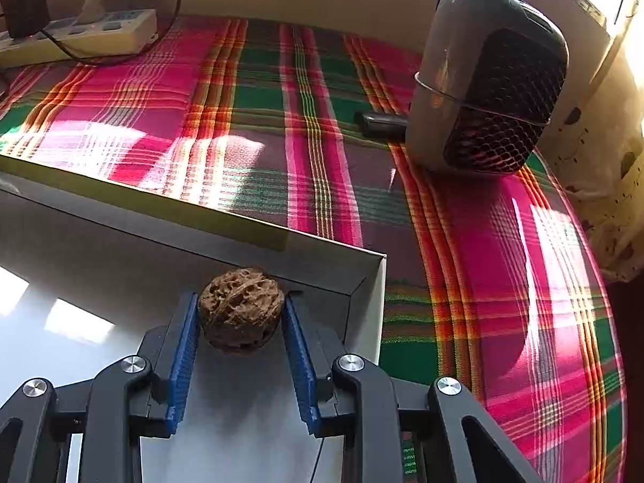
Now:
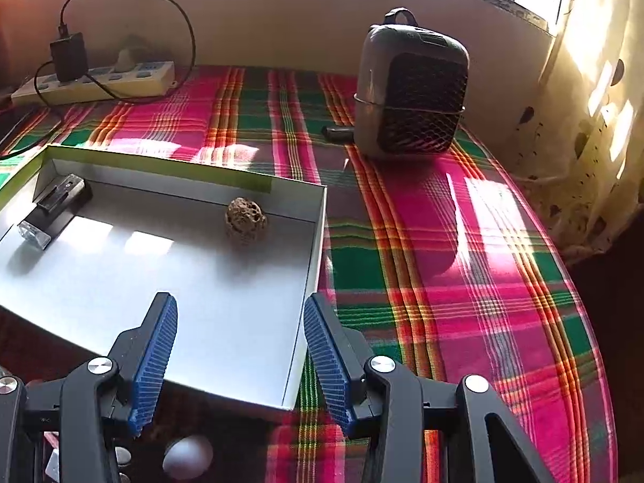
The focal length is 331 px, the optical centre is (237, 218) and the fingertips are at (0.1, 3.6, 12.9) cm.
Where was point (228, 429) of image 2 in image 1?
out of view
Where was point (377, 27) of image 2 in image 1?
out of view
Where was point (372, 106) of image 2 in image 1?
[442, 97]
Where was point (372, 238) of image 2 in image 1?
[430, 321]
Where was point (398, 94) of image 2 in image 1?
[485, 87]
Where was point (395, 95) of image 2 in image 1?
[482, 88]
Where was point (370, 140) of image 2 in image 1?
[432, 146]
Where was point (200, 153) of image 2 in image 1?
[173, 148]
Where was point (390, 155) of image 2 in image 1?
[454, 170]
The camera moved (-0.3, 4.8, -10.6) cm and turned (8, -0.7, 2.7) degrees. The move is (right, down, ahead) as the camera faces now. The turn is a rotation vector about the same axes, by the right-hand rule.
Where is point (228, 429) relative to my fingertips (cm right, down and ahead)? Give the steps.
In image 1: out of view, so can't triangulate
Estimated depth ≈ 14.0 cm
Right of the camera ≈ -0.5 cm
Down from the camera ≈ 10.5 cm
From the fingertips = (right, down, depth) - fingertips = (-0.5, 10.5, 14.0) - (0.1, 3.6, 12.9) = (-0.6, 6.9, 1.1) cm
Is that point where the fingertips would close? no
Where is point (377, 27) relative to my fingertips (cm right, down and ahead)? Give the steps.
In image 1: out of view, so can't triangulate
Estimated depth ≈ 23.9 cm
Right of the camera ≈ 12.5 cm
Down from the camera ≈ -17.1 cm
From the fingertips = (right, down, depth) - fingertips = (12.5, -17.1, 23.9) - (0.1, 3.6, 12.9) = (12.4, -20.7, 11.0) cm
Is that point where the fingertips would close? no
